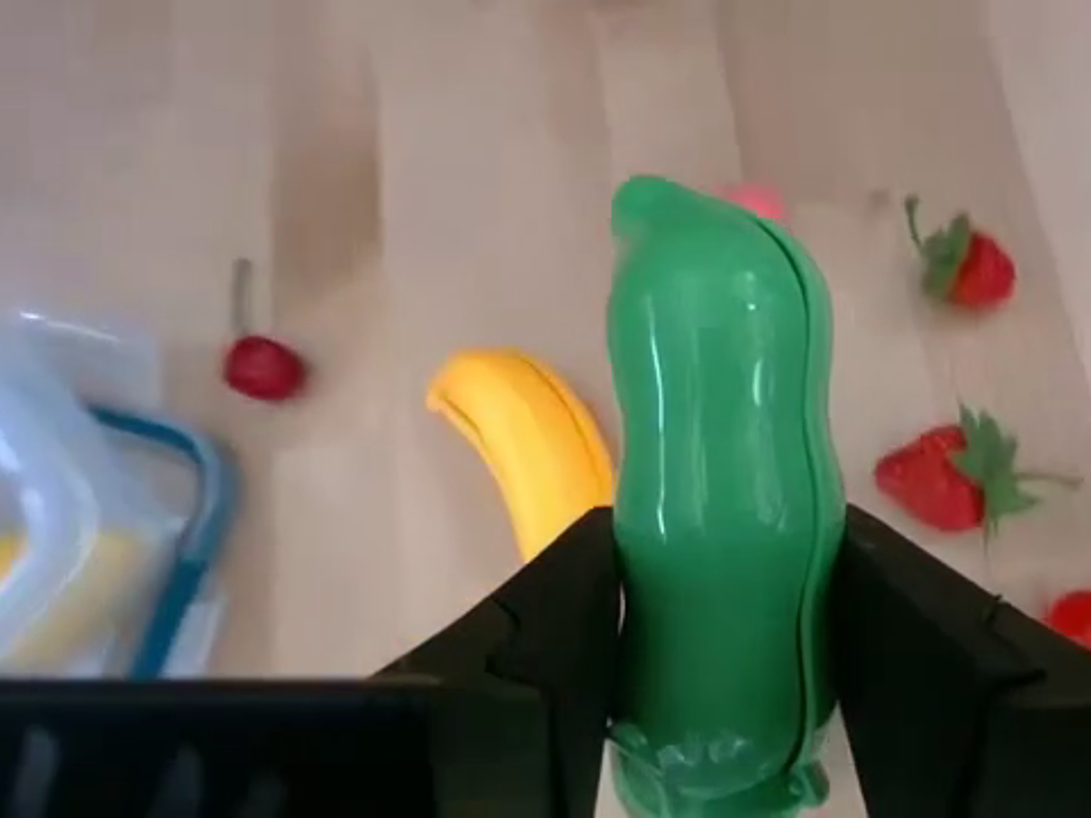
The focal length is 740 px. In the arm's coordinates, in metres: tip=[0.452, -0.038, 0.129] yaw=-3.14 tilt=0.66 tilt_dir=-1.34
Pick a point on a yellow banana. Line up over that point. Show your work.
Yellow banana: at (530, 444)
Going straight down, the gripper lands at: (722, 545)
Offset right in the picture ≈ -0.066 m
Offset up in the picture ≈ 0.043 m
Picture right, in the arm's axes = (cos(yaw), sin(yaw)) = (cos(-3.14), sin(-3.14)) = (-1.000, -0.002)
Picture up, in the arm's axes = (-sin(yaw), cos(yaw)) = (0.002, -1.000)
Move = offset right × picture right + offset up × picture up = -0.066 × (-1.000, -0.002) + 0.043 × (0.002, -1.000) = (0.066, -0.043) m
Goal = tip + move = (0.452, -0.038) + (0.066, -0.043) = (0.518, -0.081) m
Distance to move = √(0.066² + (-0.043)²) = 0.079 m
Lined up to begin with (within 0.02 m)? 0.079 ≥ 0.02, so no
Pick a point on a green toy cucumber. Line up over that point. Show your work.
Green toy cucumber: at (721, 457)
Going straight down, the gripper lands at: (722, 545)
Offset right in the picture ≈ 0.003 m
Offset up in the picture ≈ 0.006 m
Picture right, in the arm's axes = (cos(yaw), sin(yaw)) = (cos(-3.14), sin(-3.14)) = (-1.000, -0.002)
Picture up, in the arm's axes = (-sin(yaw), cos(yaw)) = (0.002, -1.000)
Move = offset right × picture right + offset up × picture up = 0.003 × (-1.000, -0.002) + 0.006 × (0.002, -1.000) = (-0.003, -0.006) m
Goal = tip + move = (0.452, -0.038) + (-0.003, -0.006) = (0.449, -0.044) m
Distance to move = √((-0.003)² + (-0.006)²) = 0.007 m
Lined up to begin with (within 0.02 m)? 0.007 < 0.02, so yes
